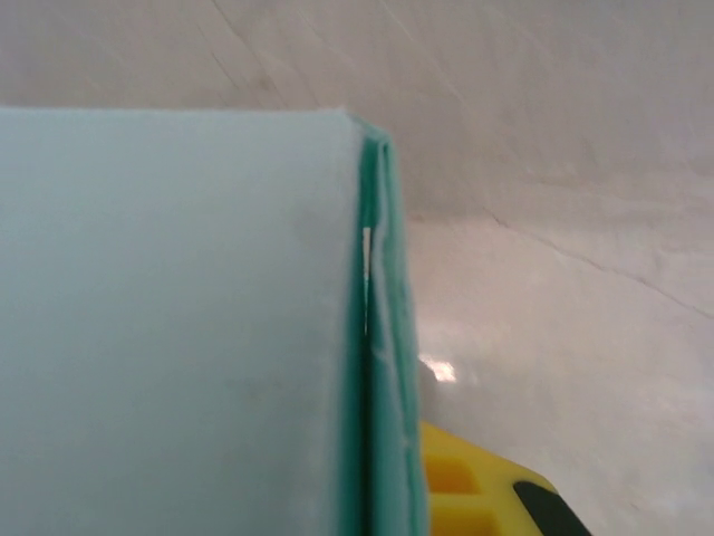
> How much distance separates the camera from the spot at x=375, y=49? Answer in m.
0.135
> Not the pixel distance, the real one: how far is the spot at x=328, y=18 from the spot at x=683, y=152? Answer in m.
0.118
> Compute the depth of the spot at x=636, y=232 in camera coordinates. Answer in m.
0.144
